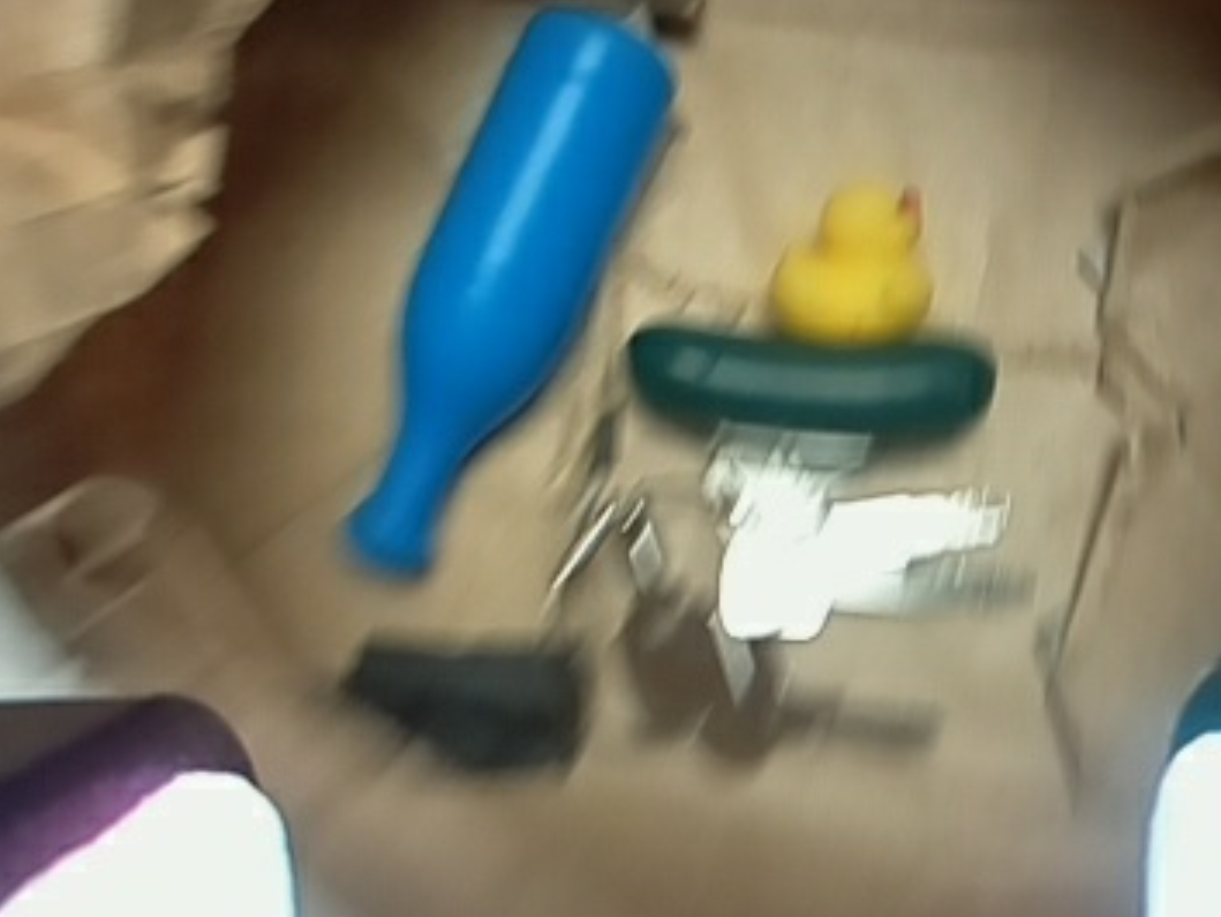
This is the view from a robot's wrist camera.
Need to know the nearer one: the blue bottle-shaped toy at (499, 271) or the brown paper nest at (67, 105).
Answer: The brown paper nest
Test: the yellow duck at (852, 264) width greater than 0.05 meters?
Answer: No
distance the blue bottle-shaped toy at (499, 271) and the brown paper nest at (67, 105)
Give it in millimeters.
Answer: Approximately 80 millimeters
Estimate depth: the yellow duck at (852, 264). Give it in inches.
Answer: Approximately 8.8 inches
